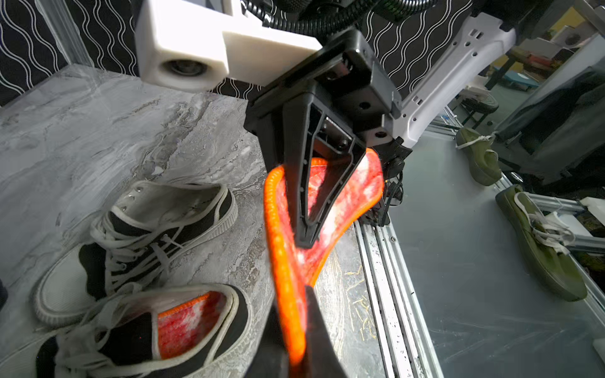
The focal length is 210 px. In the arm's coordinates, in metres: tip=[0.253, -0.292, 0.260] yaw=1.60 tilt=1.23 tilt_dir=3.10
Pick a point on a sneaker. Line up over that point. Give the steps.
Sneaker: pixel (173, 317)
Where the gripper would land: (260, 357)
Error right in the picture ≈ -0.108 m
Error up in the picture ≈ 0.030 m
Picture right, in the arm's axes = (cos(yaw), sin(yaw)) = (cos(1.60), sin(1.60)) = (-0.029, 1.000)
Picture up, in the arm's axes = (-sin(yaw), cos(yaw)) = (-1.000, -0.029)
Move = error right · picture right + error up · picture up = -0.108 · (-0.029, 1.000) + 0.030 · (-1.000, -0.029) = (-0.027, -0.109) m
Target = tip + move = (0.253, -0.292) + (-0.027, -0.109) = (0.226, -0.401) m
Length of the move = √((-0.027)² + (-0.109)²) = 0.112 m
Lined up already (within 0.02 m)? 0.112 ≥ 0.02, so no
